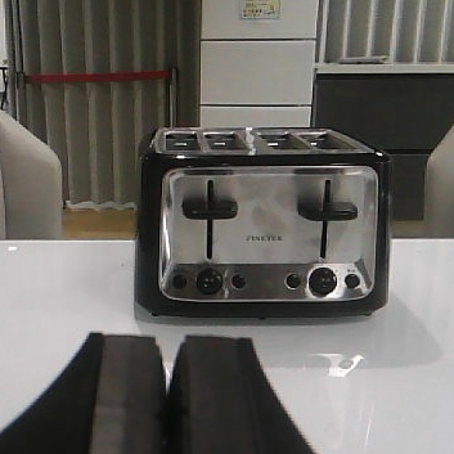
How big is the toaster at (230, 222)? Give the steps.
Physical size ≈ 24.9 cm
Opposite edges: (138, 222), (389, 222)
Size in the image = 389 - 138 = 251 px
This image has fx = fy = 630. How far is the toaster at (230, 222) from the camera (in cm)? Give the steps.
Distance = focal length * physical size / size in the image = 630 * 24.9 / 251 = 62.5 cm
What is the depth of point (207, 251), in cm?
63.8
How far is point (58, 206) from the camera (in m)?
1.67
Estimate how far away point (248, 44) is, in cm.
331.1
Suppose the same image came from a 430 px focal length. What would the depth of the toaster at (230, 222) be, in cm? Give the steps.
Distance = focal length * physical size / size in the image = 430 * 24.9 / 251 = 42.7 cm
